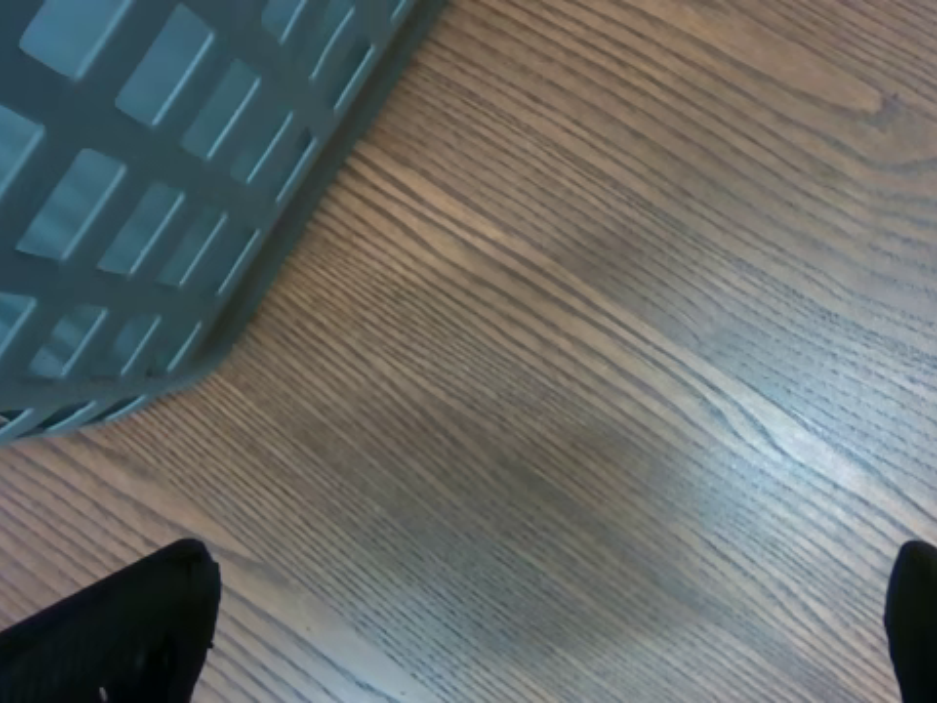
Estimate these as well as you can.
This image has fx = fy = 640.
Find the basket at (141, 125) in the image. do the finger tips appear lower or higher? Lower
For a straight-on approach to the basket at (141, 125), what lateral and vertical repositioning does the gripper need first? 8.9 centimetres to the left; 5.6 centimetres up
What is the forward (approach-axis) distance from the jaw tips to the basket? About 7.7 centimetres
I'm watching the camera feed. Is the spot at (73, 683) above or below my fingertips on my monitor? Below
